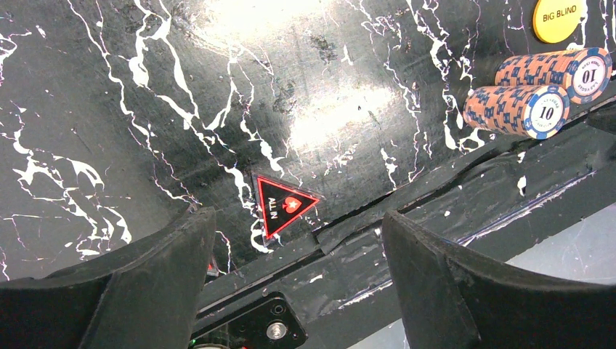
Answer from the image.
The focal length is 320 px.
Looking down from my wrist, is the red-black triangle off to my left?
yes

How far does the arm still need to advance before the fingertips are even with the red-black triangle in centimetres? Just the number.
7.8

